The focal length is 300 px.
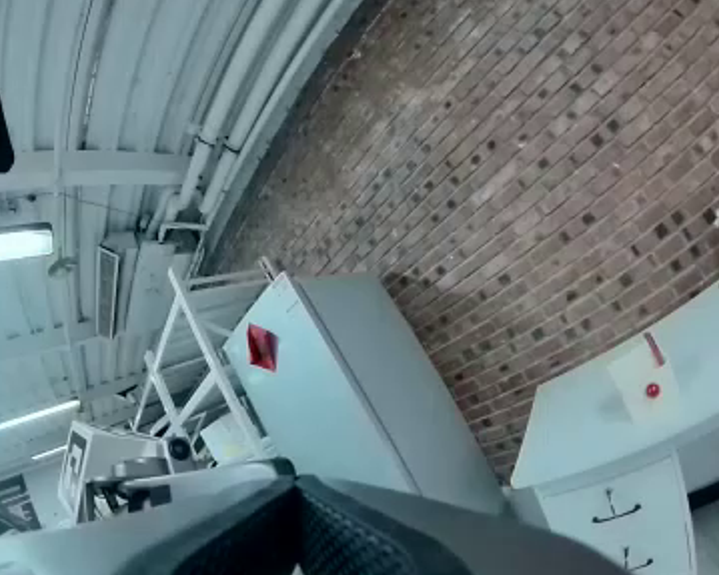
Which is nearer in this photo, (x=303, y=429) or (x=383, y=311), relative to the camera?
(x=303, y=429)

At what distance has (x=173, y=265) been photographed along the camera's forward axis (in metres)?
2.067

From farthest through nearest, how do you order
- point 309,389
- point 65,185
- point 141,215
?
point 141,215 → point 65,185 → point 309,389

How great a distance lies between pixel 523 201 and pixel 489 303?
39.1cm

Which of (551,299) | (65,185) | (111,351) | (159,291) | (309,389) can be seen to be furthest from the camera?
(111,351)

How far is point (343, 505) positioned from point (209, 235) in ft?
8.220

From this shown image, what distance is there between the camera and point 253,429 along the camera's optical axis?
1.071 m

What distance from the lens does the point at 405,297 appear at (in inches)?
53.90

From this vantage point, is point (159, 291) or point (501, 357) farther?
point (159, 291)

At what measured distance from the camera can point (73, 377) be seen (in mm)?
2609

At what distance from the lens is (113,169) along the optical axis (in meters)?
1.310

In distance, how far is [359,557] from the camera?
0.067 m

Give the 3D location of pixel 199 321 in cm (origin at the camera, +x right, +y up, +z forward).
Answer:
(-69.8, -14.0, 119.8)

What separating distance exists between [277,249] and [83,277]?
1.784 meters

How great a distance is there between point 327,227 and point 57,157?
1434mm

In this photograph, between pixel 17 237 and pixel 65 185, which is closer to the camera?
pixel 17 237

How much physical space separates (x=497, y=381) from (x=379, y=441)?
0.624 meters

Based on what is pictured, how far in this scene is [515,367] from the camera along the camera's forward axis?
3.685 ft

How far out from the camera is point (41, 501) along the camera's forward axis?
1.932 metres

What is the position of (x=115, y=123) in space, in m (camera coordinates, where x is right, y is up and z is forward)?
(-1.306, 0.989, 1.277)

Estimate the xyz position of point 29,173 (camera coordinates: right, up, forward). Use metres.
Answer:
(-1.593, 0.657, 0.941)

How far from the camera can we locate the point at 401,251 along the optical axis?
4.440ft

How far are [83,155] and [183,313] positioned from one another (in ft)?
3.627
